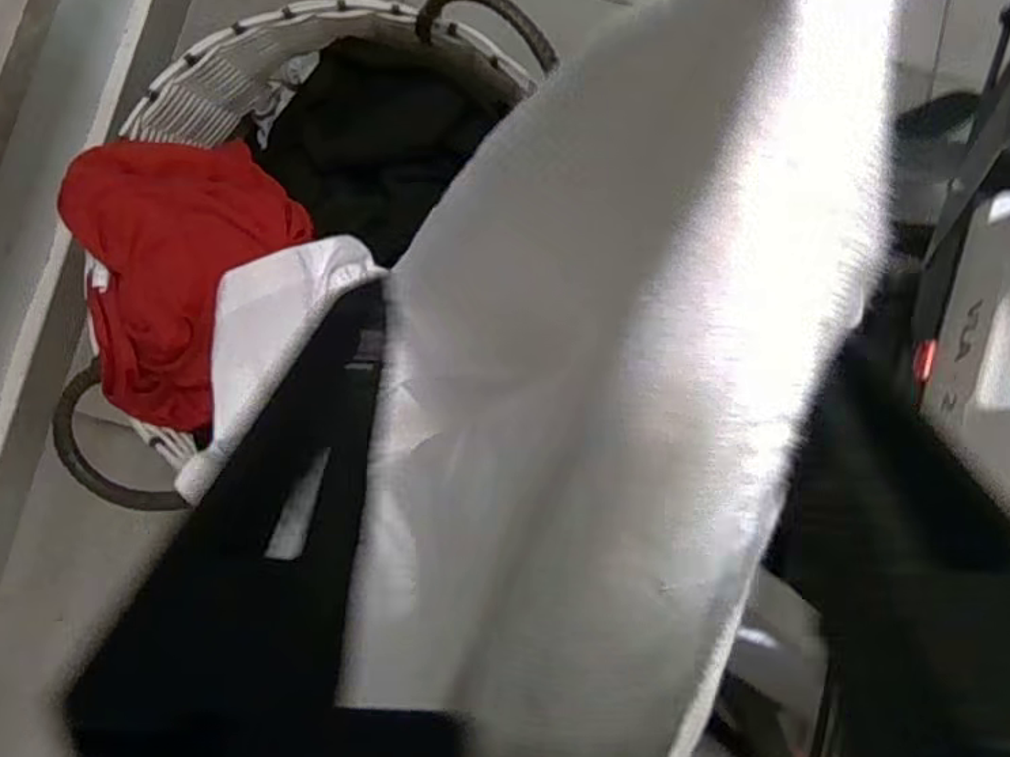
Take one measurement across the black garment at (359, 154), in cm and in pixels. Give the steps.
True span ≈ 14.1 cm
Endpoints: (312, 219), (427, 62)
Span in pixels = √((427 − 312)² + (219 − 62)²) = 195 px
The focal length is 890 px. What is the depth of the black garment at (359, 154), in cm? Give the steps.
Distance from the camera = focal length × true span / span in pixels = 890 × 14.1 / 195 = 64.4 cm
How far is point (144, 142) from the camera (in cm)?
62.8
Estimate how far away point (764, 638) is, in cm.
64.8
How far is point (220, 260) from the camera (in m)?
0.610
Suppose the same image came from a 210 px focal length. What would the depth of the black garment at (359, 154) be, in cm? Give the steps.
Distance from the camera = focal length × true span / span in pixels = 210 × 14.1 / 195 = 15.2 cm
